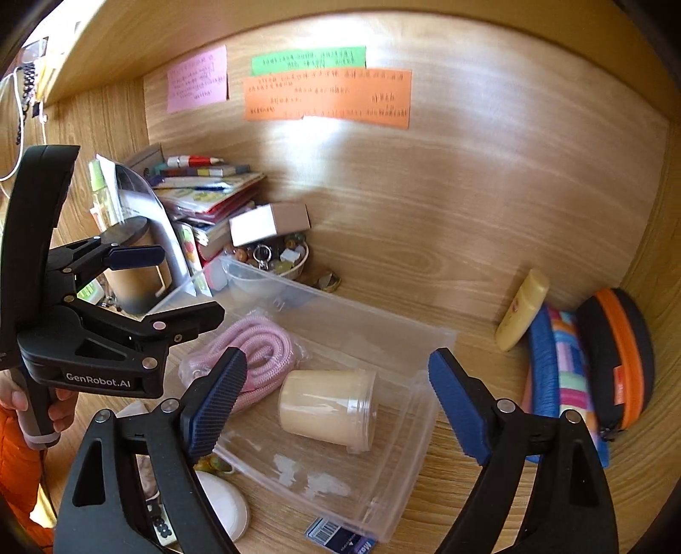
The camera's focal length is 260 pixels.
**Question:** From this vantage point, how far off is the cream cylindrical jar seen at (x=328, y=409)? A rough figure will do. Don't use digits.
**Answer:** sixteen centimetres

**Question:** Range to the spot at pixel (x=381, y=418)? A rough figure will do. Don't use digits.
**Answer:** twenty-one centimetres

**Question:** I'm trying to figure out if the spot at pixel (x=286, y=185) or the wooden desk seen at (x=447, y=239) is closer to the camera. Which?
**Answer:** the wooden desk seen at (x=447, y=239)

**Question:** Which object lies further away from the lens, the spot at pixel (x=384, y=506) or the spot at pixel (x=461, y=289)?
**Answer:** the spot at pixel (x=461, y=289)

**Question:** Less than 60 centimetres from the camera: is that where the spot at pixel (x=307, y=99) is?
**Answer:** yes

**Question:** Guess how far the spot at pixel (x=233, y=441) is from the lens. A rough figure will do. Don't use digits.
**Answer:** nineteen centimetres

